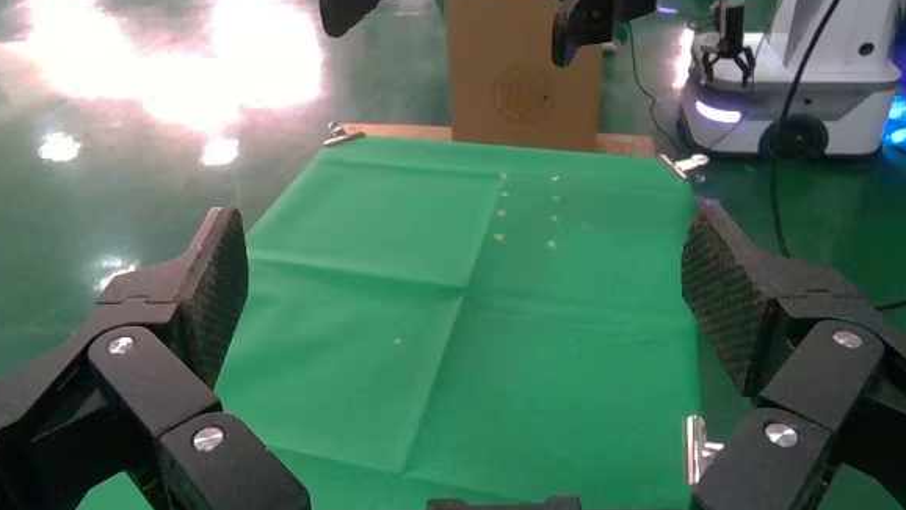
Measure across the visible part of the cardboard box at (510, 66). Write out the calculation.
Physical size ≈ 38.9 cm
Edge pixels: (450, 62), (600, 72)
Size in pixels = √((600 - 450)² + (72 - 62)²) = 150 px
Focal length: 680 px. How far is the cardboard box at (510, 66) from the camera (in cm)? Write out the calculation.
Depth = focal length × physical size / size in pixels = 680 × 38.9 / 150 = 176.3 cm
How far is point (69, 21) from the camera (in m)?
3.726
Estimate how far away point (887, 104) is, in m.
2.037
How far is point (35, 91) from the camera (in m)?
3.014
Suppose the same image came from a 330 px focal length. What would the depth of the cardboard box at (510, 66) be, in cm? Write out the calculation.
Depth = focal length × physical size / size in pixels = 330 × 38.9 / 150 = 85.6 cm
